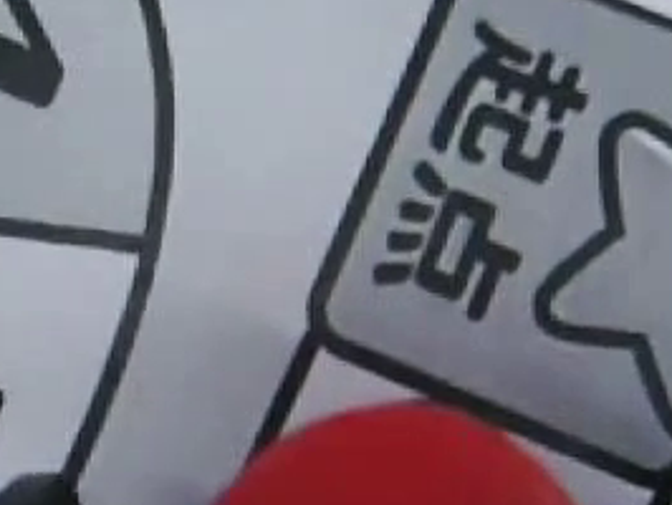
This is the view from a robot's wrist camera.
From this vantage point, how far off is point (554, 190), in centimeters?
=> 15.3
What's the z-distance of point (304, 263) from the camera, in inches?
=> 6.1
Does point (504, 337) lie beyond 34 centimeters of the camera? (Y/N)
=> N
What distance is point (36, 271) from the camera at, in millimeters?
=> 157
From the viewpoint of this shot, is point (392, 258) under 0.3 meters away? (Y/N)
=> Y
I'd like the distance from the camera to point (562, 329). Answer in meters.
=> 0.151
